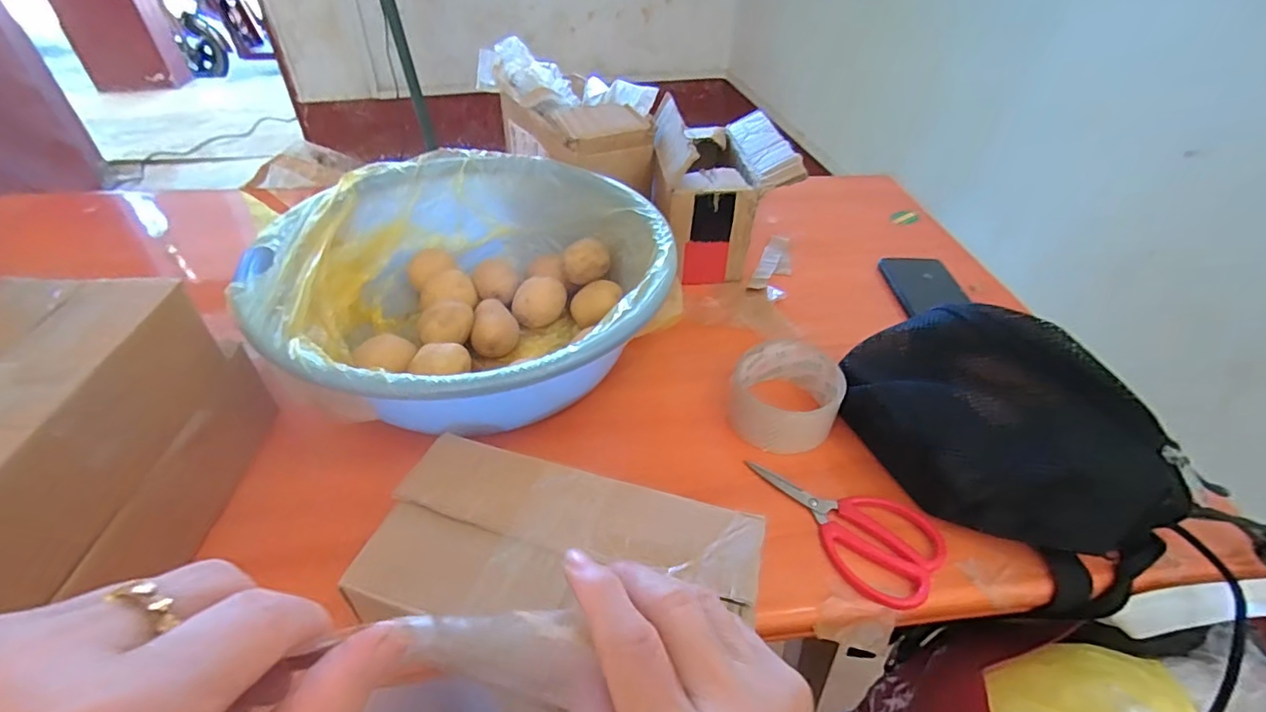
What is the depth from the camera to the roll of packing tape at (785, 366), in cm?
47.2
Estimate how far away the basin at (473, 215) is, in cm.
49.4
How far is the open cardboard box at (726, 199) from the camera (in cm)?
63.3
